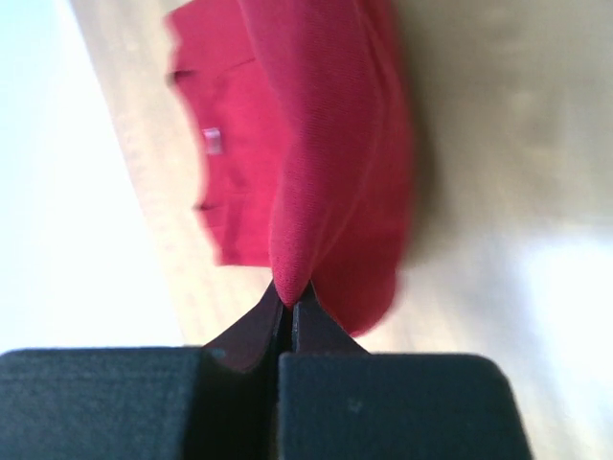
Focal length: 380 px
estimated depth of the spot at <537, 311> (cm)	23.8
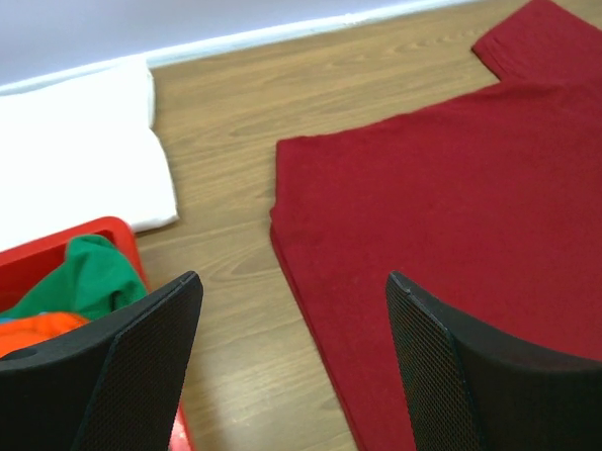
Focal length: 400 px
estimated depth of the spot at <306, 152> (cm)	44.9
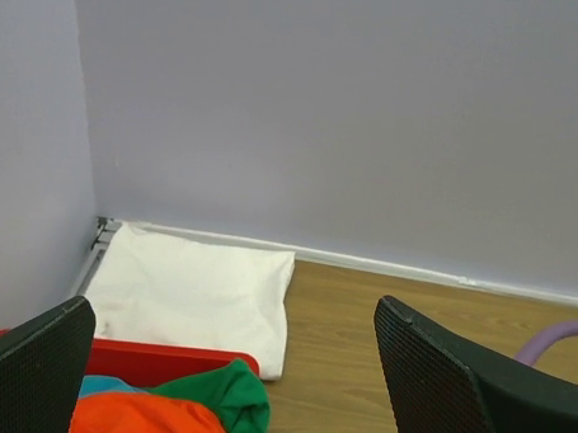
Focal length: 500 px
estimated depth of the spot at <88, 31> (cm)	63.4
